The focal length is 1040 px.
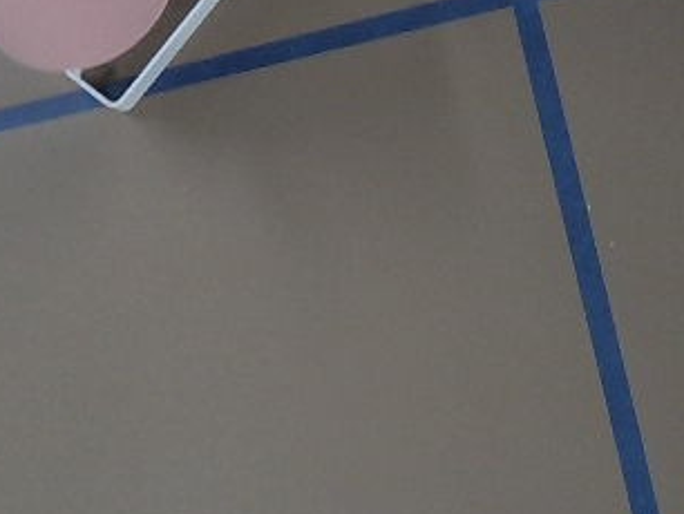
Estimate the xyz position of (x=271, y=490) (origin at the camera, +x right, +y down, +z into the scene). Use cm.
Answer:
(-2.9, 9.5, 42.3)

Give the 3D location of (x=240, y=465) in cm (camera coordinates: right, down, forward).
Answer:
(-4.2, 8.5, 42.5)

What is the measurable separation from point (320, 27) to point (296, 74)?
2.2 centimetres

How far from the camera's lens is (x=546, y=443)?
411 mm

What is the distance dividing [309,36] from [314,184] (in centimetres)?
6.1

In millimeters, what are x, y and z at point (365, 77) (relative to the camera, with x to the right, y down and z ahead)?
(9, -73, 421)

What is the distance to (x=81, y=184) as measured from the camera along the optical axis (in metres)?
0.435

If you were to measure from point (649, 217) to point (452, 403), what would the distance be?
0.344 ft

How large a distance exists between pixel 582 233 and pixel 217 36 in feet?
0.551

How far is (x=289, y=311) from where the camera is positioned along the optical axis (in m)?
0.424

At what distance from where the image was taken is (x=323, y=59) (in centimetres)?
42.3

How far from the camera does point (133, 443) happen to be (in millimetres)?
430

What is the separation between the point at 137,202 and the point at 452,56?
14.3 centimetres

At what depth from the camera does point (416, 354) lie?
1.370 ft

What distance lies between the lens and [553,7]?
41.3 cm

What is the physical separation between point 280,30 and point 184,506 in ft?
0.656

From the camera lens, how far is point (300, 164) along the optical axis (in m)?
0.424

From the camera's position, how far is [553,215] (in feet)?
1.352
